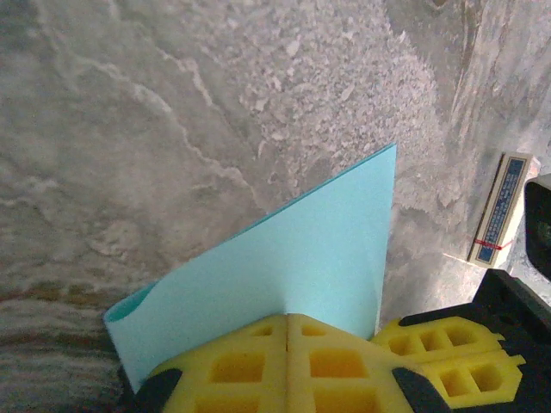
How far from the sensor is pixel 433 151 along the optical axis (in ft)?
0.466

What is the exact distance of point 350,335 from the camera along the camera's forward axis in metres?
0.076

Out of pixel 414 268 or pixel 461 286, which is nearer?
pixel 414 268

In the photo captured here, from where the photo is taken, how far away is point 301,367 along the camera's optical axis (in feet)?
0.209

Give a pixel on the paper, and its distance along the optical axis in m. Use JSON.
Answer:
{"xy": [293, 259], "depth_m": 0.089}

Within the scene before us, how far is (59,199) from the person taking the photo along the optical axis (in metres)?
0.045

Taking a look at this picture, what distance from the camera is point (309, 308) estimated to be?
4.05 inches

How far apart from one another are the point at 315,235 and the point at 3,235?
0.068 m

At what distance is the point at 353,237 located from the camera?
0.110 meters

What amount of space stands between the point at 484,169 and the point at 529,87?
0.291 feet

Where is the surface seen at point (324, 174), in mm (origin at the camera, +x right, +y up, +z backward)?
(12, 9, -88)

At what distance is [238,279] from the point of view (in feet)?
0.248

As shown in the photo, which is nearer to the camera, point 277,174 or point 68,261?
point 68,261

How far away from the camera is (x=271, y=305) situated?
8.8 cm

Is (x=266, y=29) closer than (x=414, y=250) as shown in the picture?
Yes

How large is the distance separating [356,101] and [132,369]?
0.262 ft

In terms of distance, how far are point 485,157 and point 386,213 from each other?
0.131 metres

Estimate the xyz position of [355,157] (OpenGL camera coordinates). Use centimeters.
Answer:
(2.2, 1.4, -9.7)
